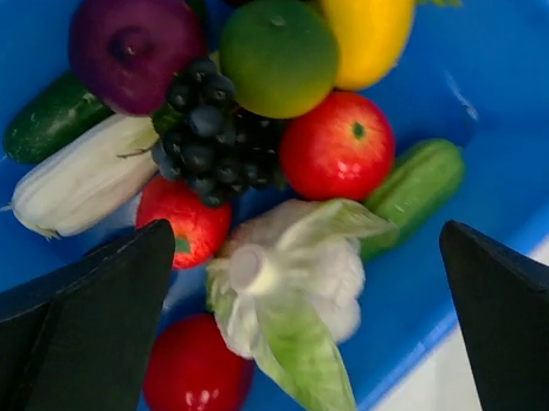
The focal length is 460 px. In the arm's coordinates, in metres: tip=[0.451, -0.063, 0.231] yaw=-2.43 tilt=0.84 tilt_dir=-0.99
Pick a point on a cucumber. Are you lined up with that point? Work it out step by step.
Cucumber: at (63, 111)
Going straight down, the gripper lands at: (272, 190)
Gap right in the picture ≈ -0.141 m
Gap up in the picture ≈ 0.054 m
Picture right, in the arm's axes = (cos(yaw), sin(yaw)) = (cos(-2.43), sin(-2.43)) = (-0.757, -0.653)
Picture up, in the arm's axes = (-sin(yaw), cos(yaw)) = (0.653, -0.757)
Move = gap right · picture right + gap up · picture up = -0.141 · (-0.757, -0.653) + 0.054 · (0.653, -0.757) = (0.142, 0.051) m
Goal = tip + move = (0.451, -0.063) + (0.142, 0.051) = (0.593, -0.012) m
Distance to move = √(0.142² + 0.051²) = 0.151 m
Lined up (within 0.02 m)? 0.151 ≥ 0.02, so no
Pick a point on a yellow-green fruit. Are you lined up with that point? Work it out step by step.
Yellow-green fruit: at (279, 47)
Going straight down, the gripper lands at: (272, 190)
Gap right in the picture ≈ -0.002 m
Gap up in the picture ≈ 0.089 m
Picture right, in the arm's axes = (cos(yaw), sin(yaw)) = (cos(-2.43), sin(-2.43)) = (-0.757, -0.653)
Picture up, in the arm's axes = (-sin(yaw), cos(yaw)) = (0.653, -0.757)
Move = gap right · picture right + gap up · picture up = -0.002 · (-0.757, -0.653) + 0.089 · (0.653, -0.757) = (0.060, -0.066) m
Goal = tip + move = (0.451, -0.063) + (0.060, -0.066) = (0.511, -0.129) m
Distance to move = √(0.060² + (-0.066)²) = 0.089 m
Lined up (within 0.02 m)? 0.089 ≥ 0.02, so no
